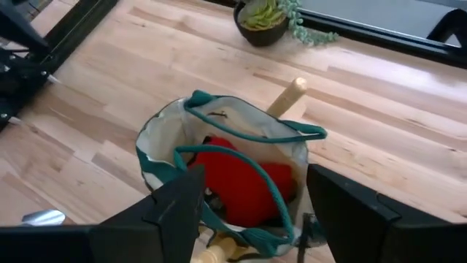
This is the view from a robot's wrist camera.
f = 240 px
In the gripper's forward direction, the gap from the tips to the wooden handle @ (289, 97) measures 5.3 inches.
To line the gripper up with the wooden handle @ (289, 97) in its own frame, it must move 0.2 inches up.
The side of the gripper that the wooden handle @ (289, 97) is on is the right.
